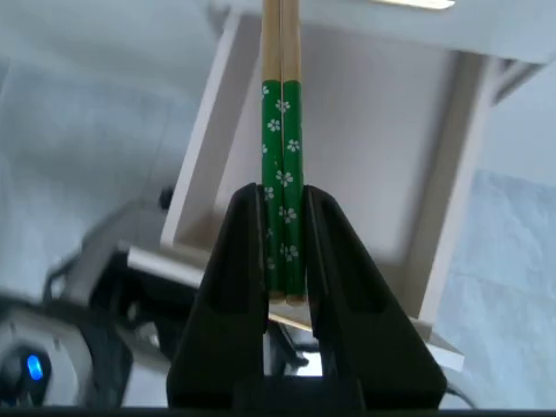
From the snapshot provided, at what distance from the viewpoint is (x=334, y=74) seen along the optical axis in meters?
0.620

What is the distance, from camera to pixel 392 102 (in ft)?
2.013

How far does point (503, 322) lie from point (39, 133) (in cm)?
128.3

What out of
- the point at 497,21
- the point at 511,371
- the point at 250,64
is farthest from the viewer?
the point at 511,371

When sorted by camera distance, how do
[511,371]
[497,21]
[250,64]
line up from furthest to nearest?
[511,371] > [250,64] > [497,21]

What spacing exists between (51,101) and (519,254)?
49.77 inches

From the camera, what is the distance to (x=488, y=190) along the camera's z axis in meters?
0.912

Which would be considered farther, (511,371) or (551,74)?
(511,371)

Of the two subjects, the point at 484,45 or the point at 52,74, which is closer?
the point at 484,45

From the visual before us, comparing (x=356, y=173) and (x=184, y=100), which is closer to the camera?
(x=356, y=173)

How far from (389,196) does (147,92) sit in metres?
0.723

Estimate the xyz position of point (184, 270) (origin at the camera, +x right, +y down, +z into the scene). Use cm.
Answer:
(-10.6, 7.0, 42.7)

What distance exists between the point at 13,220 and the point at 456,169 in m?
1.147

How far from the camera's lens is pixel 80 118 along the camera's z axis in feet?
3.393

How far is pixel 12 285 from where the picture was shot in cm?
106.1

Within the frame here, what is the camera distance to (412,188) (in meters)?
0.608

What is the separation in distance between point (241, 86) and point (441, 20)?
0.974ft

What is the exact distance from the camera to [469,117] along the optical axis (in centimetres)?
48.7

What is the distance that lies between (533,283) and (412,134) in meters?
0.522

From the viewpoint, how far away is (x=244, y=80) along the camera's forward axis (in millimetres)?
593

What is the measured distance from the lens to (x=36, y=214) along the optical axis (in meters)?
1.047

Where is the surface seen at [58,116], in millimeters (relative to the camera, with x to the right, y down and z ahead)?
(-623, -262, 1043)

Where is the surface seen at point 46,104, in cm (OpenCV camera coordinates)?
(-66.1, -29.7, 104.8)
